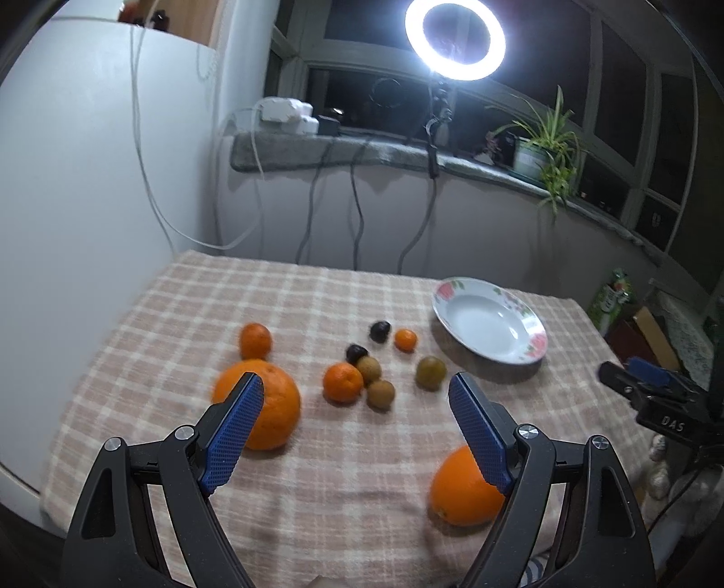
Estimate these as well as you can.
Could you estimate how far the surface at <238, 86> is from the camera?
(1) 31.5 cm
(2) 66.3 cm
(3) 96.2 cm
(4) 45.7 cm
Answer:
4
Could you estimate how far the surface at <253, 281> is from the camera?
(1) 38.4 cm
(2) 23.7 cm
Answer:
1
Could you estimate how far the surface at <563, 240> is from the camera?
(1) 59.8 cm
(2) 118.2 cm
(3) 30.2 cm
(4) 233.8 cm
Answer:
1
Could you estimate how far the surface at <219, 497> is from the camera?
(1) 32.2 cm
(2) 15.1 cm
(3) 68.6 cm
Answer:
2
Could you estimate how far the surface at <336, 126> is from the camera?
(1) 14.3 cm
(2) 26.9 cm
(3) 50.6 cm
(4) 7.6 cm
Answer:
3
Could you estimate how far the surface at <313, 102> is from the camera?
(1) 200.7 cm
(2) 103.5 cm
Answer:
2
